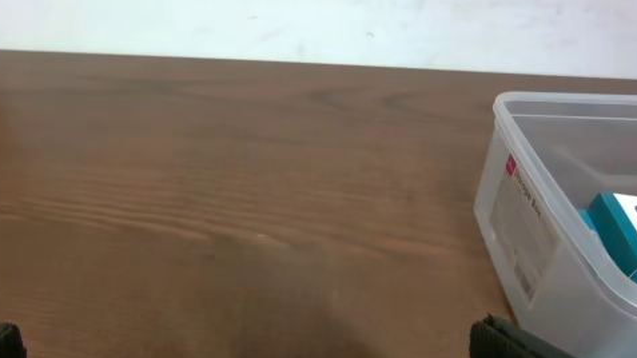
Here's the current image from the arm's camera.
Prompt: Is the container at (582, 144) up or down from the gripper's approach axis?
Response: Down.

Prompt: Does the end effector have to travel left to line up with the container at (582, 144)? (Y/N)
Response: N

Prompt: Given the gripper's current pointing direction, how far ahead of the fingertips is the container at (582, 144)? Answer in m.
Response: Roughly 0.236 metres.

